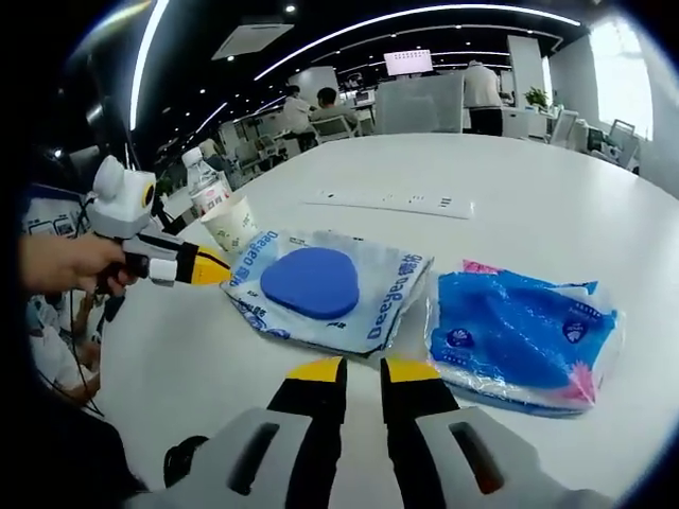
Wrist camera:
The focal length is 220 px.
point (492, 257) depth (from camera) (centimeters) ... 20.3
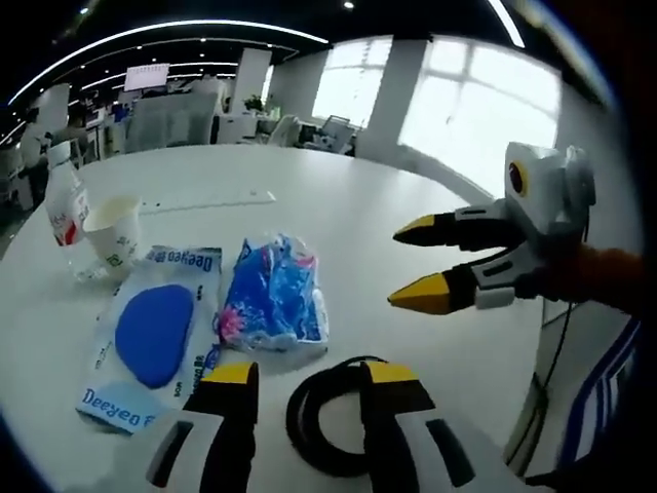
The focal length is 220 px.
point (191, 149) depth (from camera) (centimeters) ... 63.6
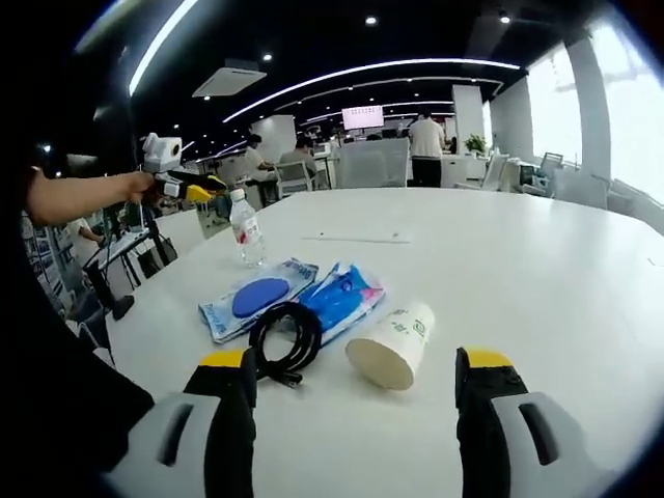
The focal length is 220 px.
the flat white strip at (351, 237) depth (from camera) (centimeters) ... 56.3
